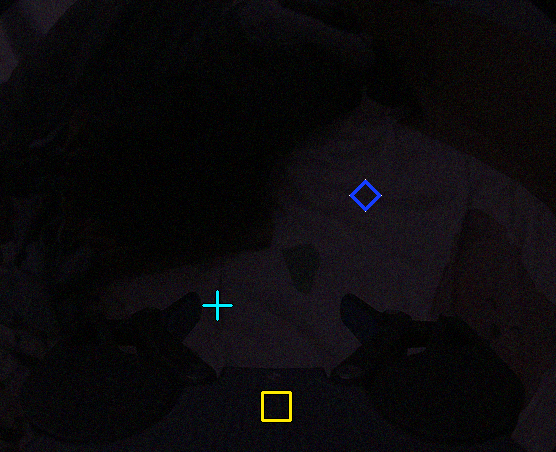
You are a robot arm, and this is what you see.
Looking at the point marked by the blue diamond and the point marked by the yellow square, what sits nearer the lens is the point marked by the yellow square.
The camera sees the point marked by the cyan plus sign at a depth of 25.5 cm.
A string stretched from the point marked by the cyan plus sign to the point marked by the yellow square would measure 22.0 cm.
